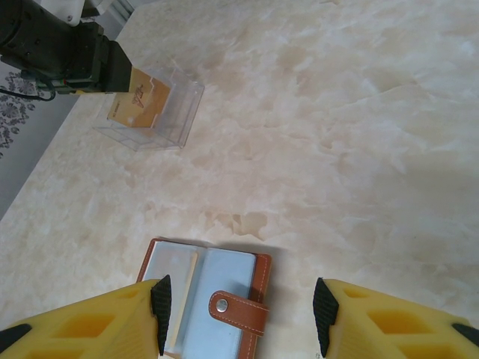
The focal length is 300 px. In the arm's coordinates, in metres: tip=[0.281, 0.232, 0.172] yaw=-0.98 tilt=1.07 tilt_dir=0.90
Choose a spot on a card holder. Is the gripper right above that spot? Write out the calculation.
Card holder: pixel (202, 292)
Spot straight below the gripper: (345, 328)
Gap right in the picture ≈ -0.117 m
Gap up in the picture ≈ 0.034 m
Picture right, in the arm's axes = (cos(yaw), sin(yaw)) = (cos(-0.98), sin(-0.98)) = (0.557, -0.830)
Picture up, in the arm's axes = (-sin(yaw), cos(yaw)) = (0.830, 0.557)
Move = gap right × picture right + gap up × picture up = -0.117 × (0.557, -0.830) + 0.034 × (0.830, 0.557) = (-0.037, 0.116) m
Target = tip + move = (0.281, 0.232) + (-0.037, 0.116) = (0.244, 0.348) m
Length of the move = √((-0.037)² + 0.116²) = 0.122 m
Lined up (within 0.02 m)? 0.122 ≥ 0.02, so no
